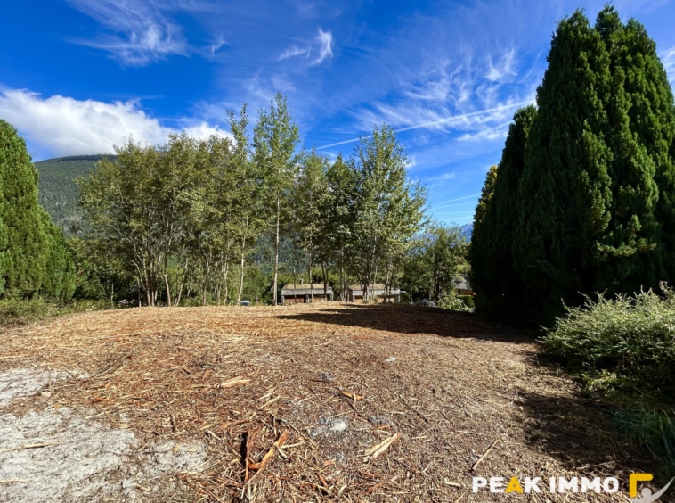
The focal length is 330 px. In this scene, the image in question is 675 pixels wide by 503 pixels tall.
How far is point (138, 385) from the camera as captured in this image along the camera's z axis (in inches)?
89.2

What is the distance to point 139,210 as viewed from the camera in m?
11.0

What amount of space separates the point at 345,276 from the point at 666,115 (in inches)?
456

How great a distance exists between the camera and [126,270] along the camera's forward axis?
610 inches

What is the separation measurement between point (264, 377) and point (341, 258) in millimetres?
9905

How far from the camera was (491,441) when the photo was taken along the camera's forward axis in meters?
1.76

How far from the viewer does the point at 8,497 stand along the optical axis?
132cm

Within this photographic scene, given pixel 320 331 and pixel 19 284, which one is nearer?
pixel 320 331

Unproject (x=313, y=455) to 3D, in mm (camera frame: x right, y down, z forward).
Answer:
(-122, 1011, 1615)

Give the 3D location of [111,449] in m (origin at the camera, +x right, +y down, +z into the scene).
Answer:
(-1.12, 0.98, 1.61)

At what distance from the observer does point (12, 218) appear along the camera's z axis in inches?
214

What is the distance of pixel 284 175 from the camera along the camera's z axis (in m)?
10.0

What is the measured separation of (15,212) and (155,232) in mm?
6939

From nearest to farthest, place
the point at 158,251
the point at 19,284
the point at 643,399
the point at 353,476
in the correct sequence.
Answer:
the point at 353,476 < the point at 643,399 < the point at 19,284 < the point at 158,251

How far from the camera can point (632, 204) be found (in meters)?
3.73

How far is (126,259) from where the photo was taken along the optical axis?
1407cm

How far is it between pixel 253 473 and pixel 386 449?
0.66 metres

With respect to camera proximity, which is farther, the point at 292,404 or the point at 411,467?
the point at 292,404

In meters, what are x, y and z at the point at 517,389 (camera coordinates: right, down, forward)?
(1.34, 1.02, 2.41)

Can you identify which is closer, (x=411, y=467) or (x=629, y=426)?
(x=411, y=467)

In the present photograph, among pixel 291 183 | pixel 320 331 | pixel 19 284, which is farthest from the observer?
pixel 291 183

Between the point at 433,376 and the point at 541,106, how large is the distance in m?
4.24

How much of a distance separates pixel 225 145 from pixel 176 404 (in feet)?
34.4
